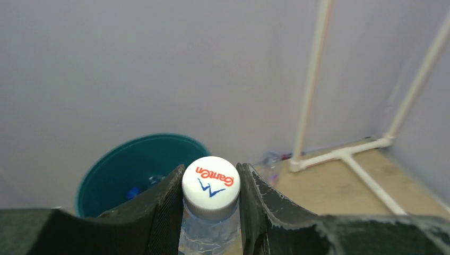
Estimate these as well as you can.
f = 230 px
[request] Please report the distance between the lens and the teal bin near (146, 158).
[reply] 21in.
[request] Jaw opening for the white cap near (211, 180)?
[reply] 1in.
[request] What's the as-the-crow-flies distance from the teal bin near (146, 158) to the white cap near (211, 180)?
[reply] 18in.
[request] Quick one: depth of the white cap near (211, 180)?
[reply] 4in.
